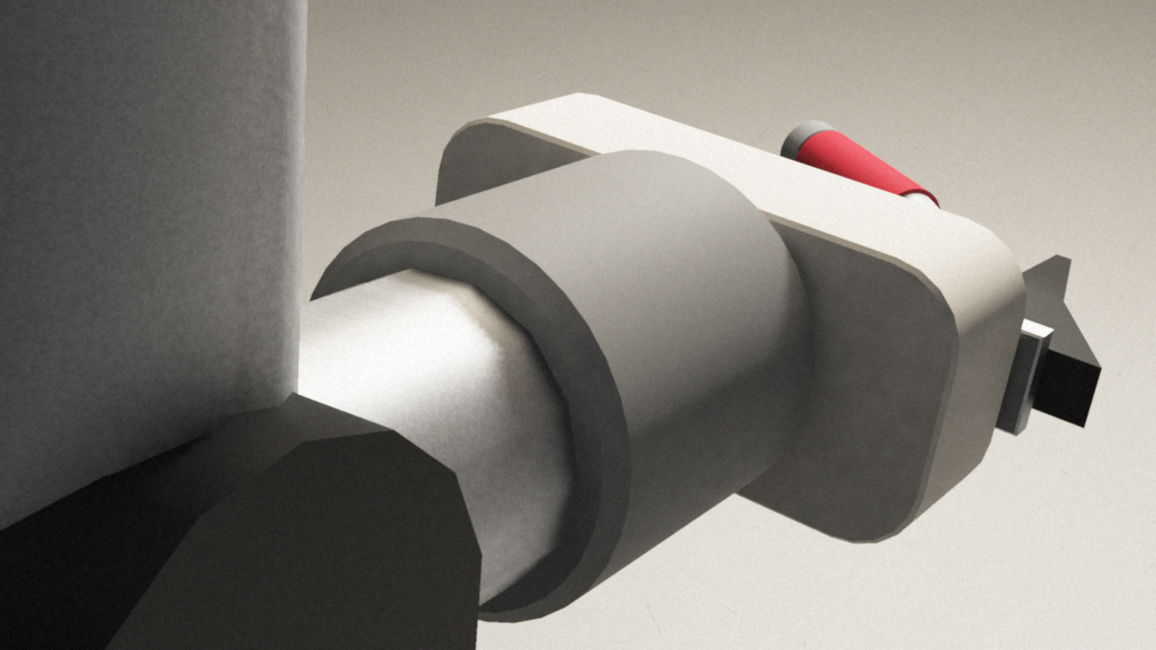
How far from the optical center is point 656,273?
0.258 m

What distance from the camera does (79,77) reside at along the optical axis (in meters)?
0.156

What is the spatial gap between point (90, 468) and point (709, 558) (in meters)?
0.692

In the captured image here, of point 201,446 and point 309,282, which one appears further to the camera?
point 309,282

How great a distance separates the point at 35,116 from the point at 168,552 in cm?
4.3

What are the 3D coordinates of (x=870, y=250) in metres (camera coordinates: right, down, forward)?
(0.049, -0.013, 0.281)

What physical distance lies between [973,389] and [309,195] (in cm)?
98.5

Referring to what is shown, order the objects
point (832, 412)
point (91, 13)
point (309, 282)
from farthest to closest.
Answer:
point (309, 282) → point (832, 412) → point (91, 13)

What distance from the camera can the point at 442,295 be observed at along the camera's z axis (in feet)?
0.792

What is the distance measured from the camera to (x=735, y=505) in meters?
0.882

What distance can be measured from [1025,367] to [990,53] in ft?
3.818

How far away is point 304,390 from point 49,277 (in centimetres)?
5.5

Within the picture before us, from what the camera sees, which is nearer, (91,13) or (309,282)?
(91,13)

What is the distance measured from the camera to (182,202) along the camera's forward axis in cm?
16.5

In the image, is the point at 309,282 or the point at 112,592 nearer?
the point at 112,592

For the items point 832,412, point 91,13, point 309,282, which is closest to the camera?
point 91,13

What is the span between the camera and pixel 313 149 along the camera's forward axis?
4.276ft

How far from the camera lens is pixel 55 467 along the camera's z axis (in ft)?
0.554

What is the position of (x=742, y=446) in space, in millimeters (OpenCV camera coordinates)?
(27, 20, 274)

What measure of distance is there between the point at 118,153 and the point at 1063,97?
125.4 centimetres

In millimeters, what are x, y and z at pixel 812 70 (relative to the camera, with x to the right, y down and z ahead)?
(196, -212, 1397)

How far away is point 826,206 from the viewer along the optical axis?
0.298 meters

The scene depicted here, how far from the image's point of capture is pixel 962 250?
29.0cm
